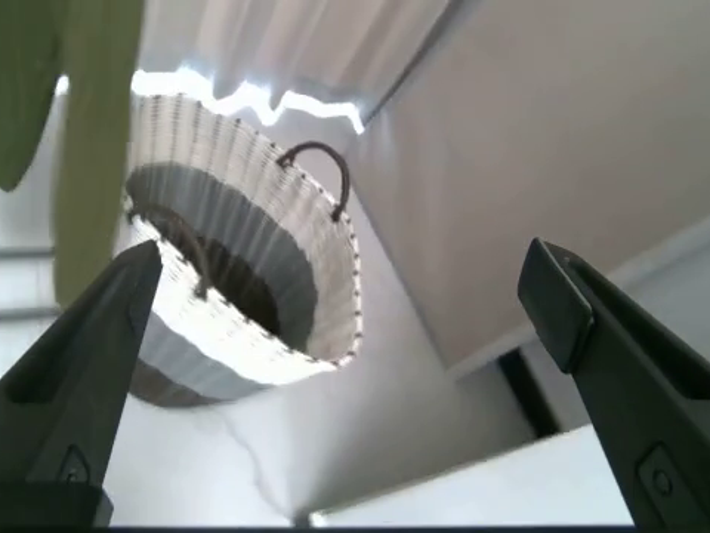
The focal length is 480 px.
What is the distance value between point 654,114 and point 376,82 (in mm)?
1054

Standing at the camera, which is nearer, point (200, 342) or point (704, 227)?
point (200, 342)

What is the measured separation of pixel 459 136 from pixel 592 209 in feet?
1.404

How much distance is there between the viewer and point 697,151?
0.937 m

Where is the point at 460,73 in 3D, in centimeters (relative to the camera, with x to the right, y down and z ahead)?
(29.1, -54.1, 136.0)

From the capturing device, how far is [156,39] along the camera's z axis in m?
1.324

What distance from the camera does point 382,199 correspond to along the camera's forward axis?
62.49 inches

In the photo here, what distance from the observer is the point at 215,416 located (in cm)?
99.9

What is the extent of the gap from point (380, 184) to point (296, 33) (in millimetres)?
549

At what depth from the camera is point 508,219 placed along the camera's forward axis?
1.246m

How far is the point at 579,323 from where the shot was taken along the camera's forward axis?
0.158m

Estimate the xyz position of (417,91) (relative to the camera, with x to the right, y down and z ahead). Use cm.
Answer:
(18.7, -53.8, 147.9)

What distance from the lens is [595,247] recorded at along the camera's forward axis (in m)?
1.083

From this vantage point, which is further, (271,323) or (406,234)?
(406,234)

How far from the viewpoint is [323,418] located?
3.757ft

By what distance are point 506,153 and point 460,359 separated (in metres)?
0.561

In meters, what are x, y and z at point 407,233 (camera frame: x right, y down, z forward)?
(0.157, -0.105, 1.506)

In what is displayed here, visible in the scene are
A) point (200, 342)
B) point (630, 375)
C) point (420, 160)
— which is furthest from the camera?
point (420, 160)

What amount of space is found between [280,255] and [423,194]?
640 millimetres

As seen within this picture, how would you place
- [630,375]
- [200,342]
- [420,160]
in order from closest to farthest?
[630,375] < [200,342] < [420,160]

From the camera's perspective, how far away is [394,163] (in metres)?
1.549

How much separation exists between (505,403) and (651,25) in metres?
1.021
